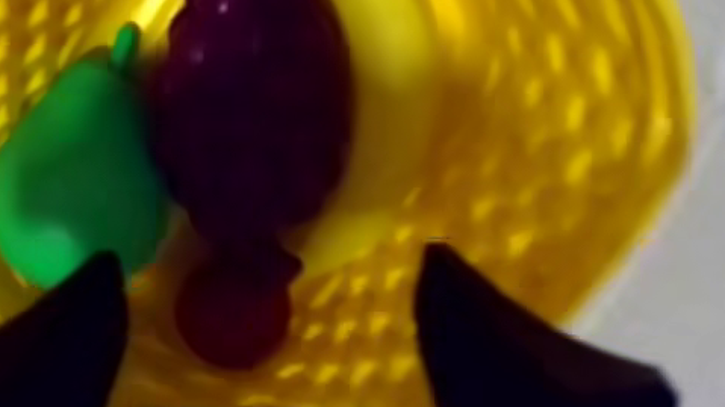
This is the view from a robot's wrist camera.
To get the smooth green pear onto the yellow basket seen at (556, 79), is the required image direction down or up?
up
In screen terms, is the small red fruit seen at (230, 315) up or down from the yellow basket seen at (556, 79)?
down
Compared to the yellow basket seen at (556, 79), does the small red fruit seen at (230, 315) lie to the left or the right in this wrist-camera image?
left
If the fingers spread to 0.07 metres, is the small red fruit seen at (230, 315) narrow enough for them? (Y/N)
Y
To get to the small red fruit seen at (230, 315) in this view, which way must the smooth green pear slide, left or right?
right
